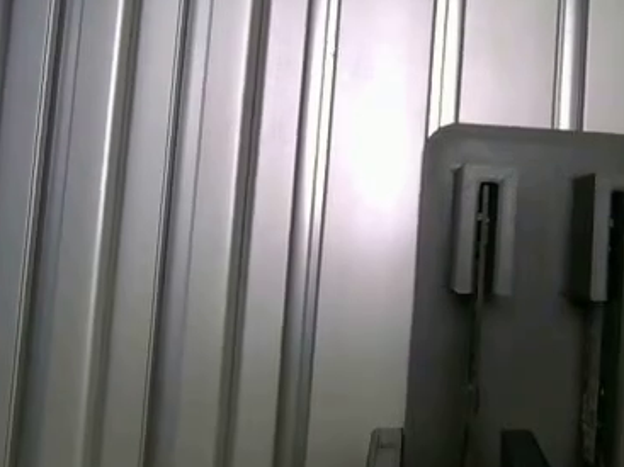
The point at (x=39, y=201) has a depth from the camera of 21.9cm.
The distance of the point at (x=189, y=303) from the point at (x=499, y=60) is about 12.2cm.
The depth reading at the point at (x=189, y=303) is 21.3cm.
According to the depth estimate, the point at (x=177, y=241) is 21.6cm from the camera.
